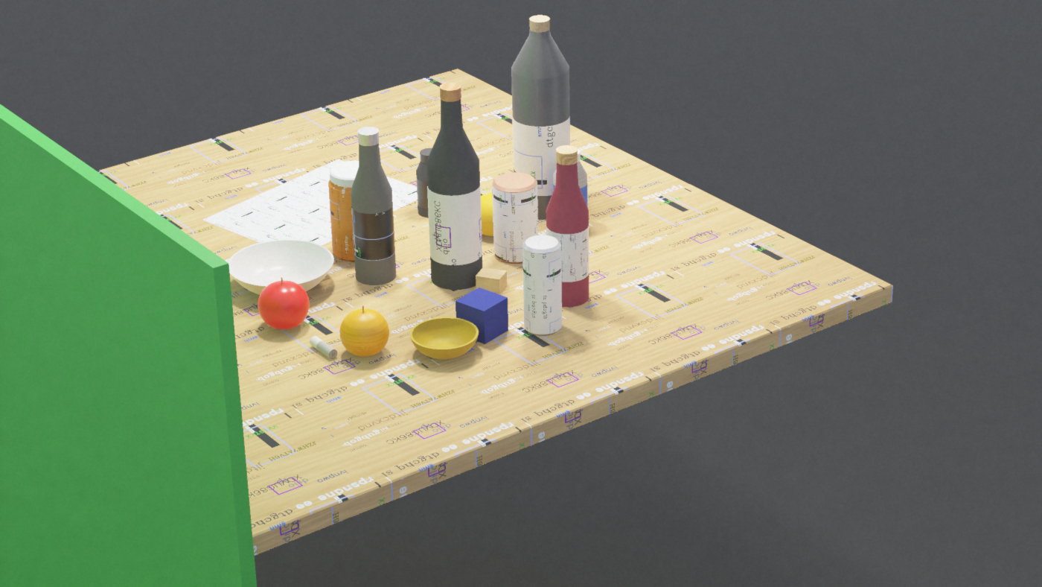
Q: How far off is the battery @ (323, 347) from the spot at (669, 527), in centimetres? Answer in JSON.
A: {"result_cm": 126}
Q: How much distance separates the camera from the spot at (669, 527), in centimetres? Answer in JSON.
A: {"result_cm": 417}
Q: Is the block @ (491, 279) at less than 200 cm from the camera? Answer in JSON.
A: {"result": false}
Q: Is the bowl @ (280, 262) more distant from the camera than 700 cm? Answer in JSON.
A: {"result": false}
Q: Range to the spot at (576, 251), in centimetres? Answer in JSON.
A: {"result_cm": 318}
